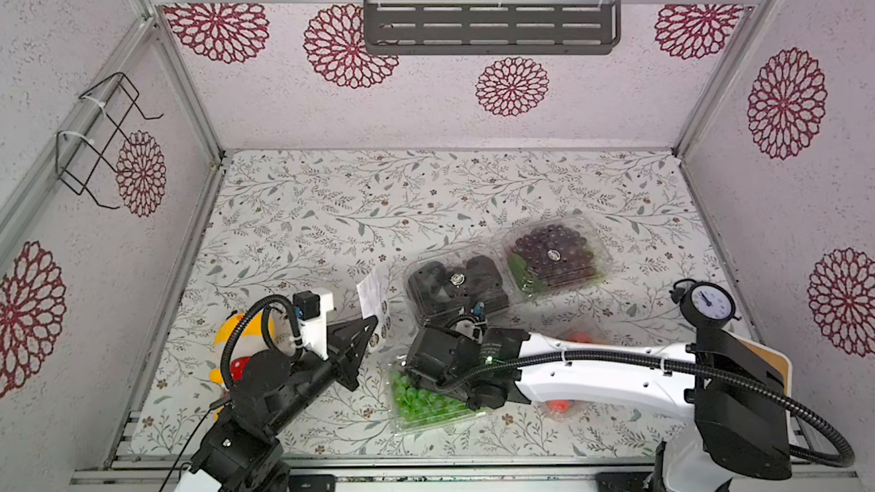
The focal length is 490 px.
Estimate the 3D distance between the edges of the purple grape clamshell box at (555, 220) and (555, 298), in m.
0.161
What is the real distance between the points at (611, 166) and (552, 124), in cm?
17.9
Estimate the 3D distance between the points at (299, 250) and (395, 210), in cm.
23.0
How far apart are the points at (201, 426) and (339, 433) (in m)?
0.249
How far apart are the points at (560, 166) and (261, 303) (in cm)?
85.5
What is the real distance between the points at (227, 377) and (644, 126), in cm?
109.5
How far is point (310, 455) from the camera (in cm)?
80.8
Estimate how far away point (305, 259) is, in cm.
104.3
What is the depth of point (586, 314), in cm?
96.4
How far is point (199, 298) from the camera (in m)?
0.981
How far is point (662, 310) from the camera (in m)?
0.966
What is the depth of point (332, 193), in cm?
116.1
